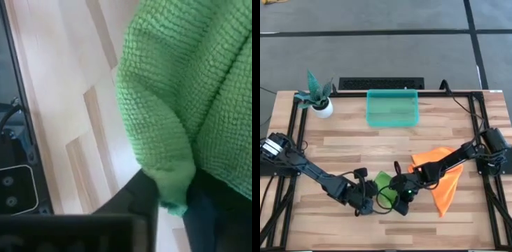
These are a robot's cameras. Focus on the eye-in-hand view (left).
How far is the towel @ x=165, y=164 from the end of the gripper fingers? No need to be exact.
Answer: 0.02m away.
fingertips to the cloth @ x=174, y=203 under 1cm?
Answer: No
